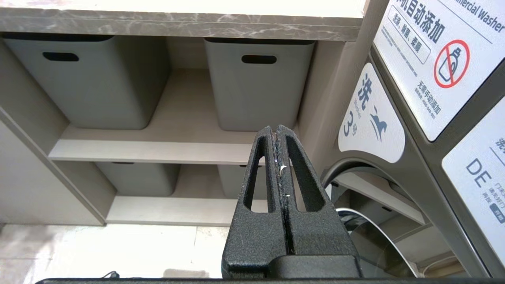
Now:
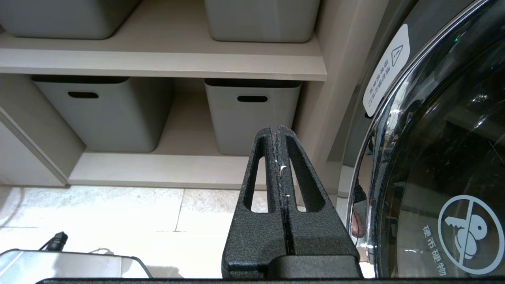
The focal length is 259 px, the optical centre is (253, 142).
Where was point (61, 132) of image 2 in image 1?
[102, 184]
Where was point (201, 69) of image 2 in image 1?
[215, 158]
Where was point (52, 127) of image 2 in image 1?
[96, 182]
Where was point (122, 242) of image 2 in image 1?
[151, 271]
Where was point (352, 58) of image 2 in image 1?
[317, 164]
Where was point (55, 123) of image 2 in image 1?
[98, 178]
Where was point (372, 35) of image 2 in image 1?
[328, 155]
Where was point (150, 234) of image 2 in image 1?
[171, 265]
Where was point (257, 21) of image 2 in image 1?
[254, 121]
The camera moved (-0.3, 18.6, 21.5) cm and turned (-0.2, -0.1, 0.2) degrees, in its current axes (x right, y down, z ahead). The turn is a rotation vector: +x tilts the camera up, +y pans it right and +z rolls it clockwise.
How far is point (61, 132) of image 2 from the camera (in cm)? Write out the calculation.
Match in image 1: (102, 184)
Lens distortion: small
Without the rotation = (102, 184) rotated by (0.2, 0.1, -0.2) degrees = (103, 184)
Disparity in y = 184 − 132 = 52 px
Pixels from centre = 184 − 142 = 42 px
Depth = (focal length × move down − pixels from centre × move ahead) / disparity = (259 × 18.6 − 42 × 21.5) / 52 = (4817.4 − 903) / 52 = 3914.4 / 52 = 75.3 cm
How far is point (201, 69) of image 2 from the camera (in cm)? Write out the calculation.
Match in image 1: (215, 158)
Lens distortion: small
Without the rotation = (215, 158) rotated by (0.2, 0.1, -0.2) degrees = (216, 157)
Disparity in y = 157 − 69 = 88 px
Pixels from centre = 157 − 142 = 15 px
Depth = (focal length × move down − pixels from centre × move ahead) / disparity = (259 × 18.6 − 15 × 21.5) / 88 = (4817.4 − 322.5) / 88 = 4494.9 / 88 = 51.1 cm
